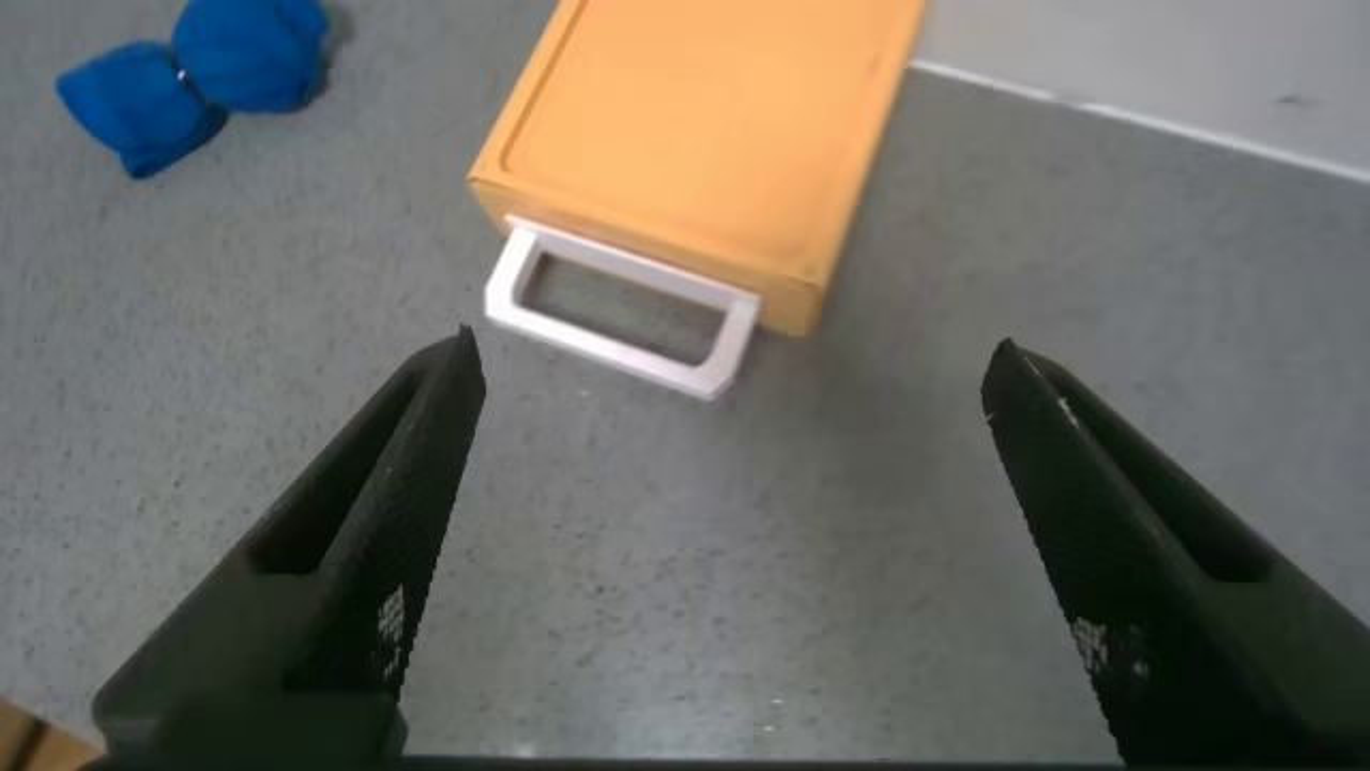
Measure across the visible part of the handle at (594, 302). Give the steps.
Real size ≈ 14.6 cm
Edges: (496, 270), (744, 351)
Size in pixels = √((744 - 496)² + (351 - 270)²) = 261 px
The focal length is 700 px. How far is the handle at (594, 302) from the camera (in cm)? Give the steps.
Distance = focal length · real size / size in pixels = 700 · 14.6 / 261 = 39.2 cm
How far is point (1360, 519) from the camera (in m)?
0.36
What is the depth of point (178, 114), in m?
0.46
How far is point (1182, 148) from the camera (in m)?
0.42
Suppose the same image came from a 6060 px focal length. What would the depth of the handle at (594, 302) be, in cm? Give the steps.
Distance = focal length · real size / size in pixels = 6060 · 14.6 / 261 = 339.0 cm
